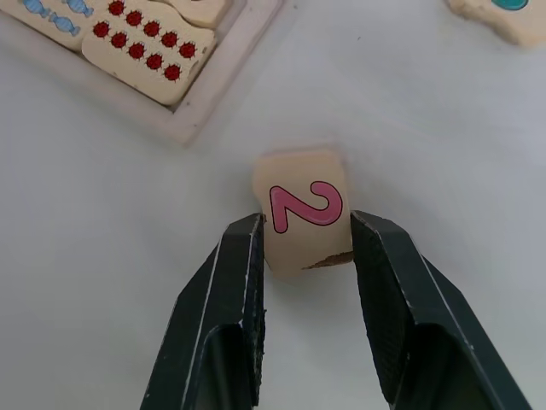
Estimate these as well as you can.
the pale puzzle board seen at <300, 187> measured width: 2.5 centimetres
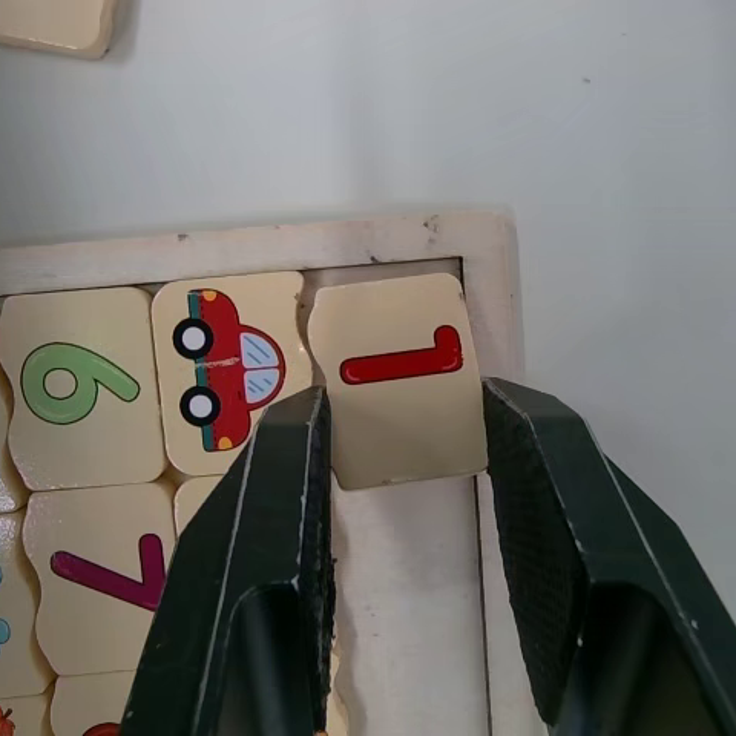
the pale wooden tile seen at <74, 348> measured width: 2.7 centimetres
